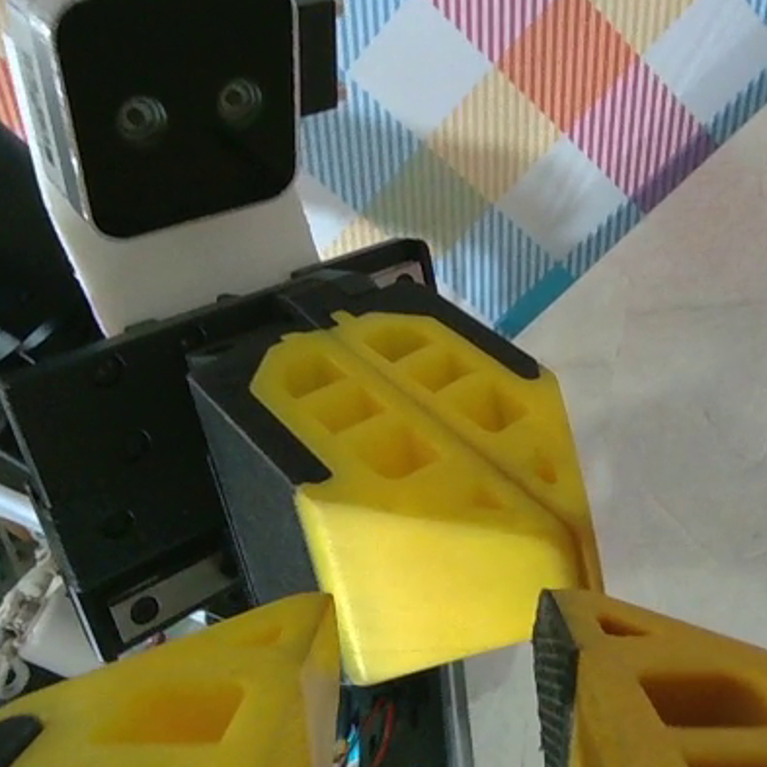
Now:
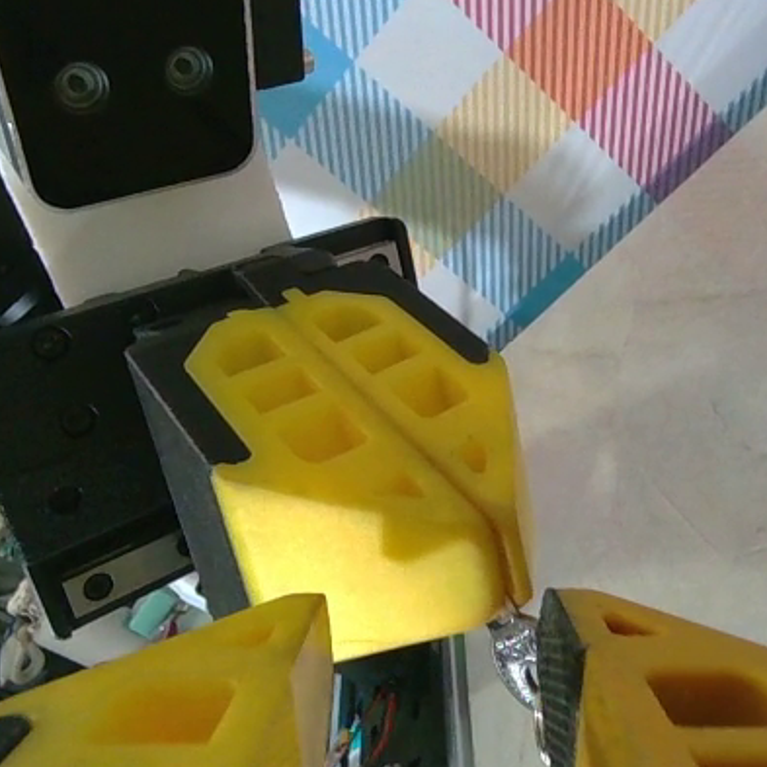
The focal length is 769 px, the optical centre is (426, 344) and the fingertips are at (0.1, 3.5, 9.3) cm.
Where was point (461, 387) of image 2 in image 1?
[517, 402]
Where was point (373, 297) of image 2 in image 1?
[420, 317]
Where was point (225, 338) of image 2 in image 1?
[285, 361]
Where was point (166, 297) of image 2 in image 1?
[215, 322]
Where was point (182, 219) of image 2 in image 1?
[220, 246]
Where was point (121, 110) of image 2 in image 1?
[173, 141]
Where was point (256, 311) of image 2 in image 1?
[309, 333]
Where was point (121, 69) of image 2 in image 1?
[178, 102]
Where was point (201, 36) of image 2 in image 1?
[253, 68]
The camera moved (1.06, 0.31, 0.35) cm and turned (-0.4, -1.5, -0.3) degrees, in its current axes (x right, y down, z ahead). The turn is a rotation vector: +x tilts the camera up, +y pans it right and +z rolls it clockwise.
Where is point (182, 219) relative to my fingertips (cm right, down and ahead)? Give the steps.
Match in image 1: (220, 246)
Lens distortion: small
With the camera's turn undone = (220, 246) rotated by (0.4, 1.5, 0.3) degrees = (242, 240)
Parallax in x = 242 - 182 = 60 px
Pixels from centre = 242 - 426 = -184 px
Depth = (focal length · move right - pixels from centre · move ahead) / parallax = (769 · 1.06 - (-184) · 0.35) / 60 = (815.14 - (-64.4)) / 60 = 879.54 / 60 = 14.7 cm
Right of the camera = (x - centre x) · depth / focal length = (182 - 426) · 14.7 / 769 = -4.7 cm
Down from the camera = (y - centre y) · depth / focal length = (219 - 344) · 14.7 / 769 = -2.4 cm
Offset = (right, down, depth) - fingertips = (-4.7, -2.4, 14.7) - (0.1, 3.5, 9.3) = (-4.8, -5.9, 5.4) cm
If I closed now, would that point be between the fingertips? no
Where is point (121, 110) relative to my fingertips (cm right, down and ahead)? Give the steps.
Match in image 1: (173, 141)
Lens distortion: small
With the camera's turn undone = (173, 141) rotated by (0.4, 1.5, 0.3) degrees = (196, 136)
Parallax in x = 196 - 121 = 75 px
Pixels from centre = 196 - 426 = -230 px
Depth = (focal length · move right - pixels from centre · move ahead) / parallax = (769 · 1.06 - (-230) · 0.35) / 75 = (815.14 - (-80.5)) / 75 = 895.64 / 75 = 11.9 cm
Right of the camera = (x - centre x) · depth / focal length = (121 - 426) · 11.9 / 769 = -4.7 cm
Down from the camera = (y - centre y) · depth / focal length = (110 - 344) · 11.9 / 769 = -3.6 cm
Offset = (right, down, depth) - fingertips = (-4.7, -3.6, 11.9) - (0.1, 3.5, 9.3) = (-4.8, -7.1, 2.6) cm
If I closed now, would that point be between the fingertips? no
